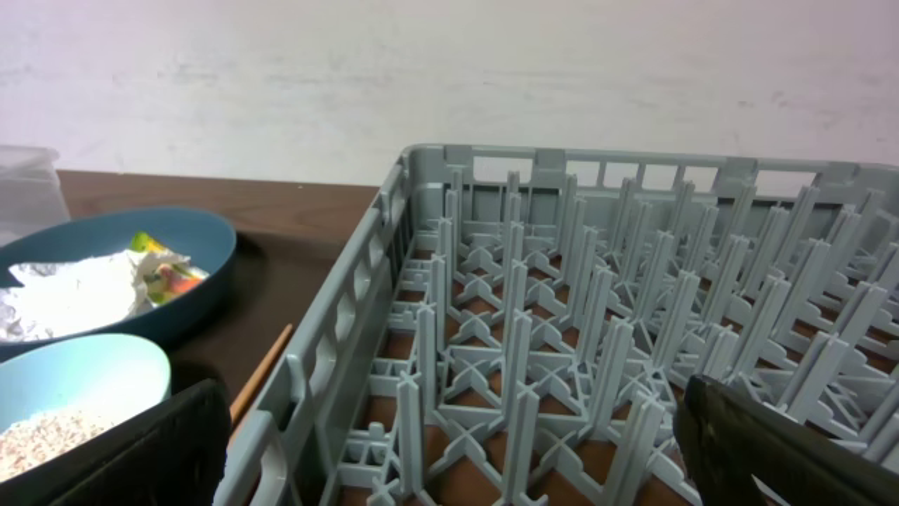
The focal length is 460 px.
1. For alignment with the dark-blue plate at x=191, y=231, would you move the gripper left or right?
left
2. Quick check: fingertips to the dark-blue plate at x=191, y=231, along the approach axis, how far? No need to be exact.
34 centimeters
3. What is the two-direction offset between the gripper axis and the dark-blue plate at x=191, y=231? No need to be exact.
left by 25 centimeters and down by 9 centimeters
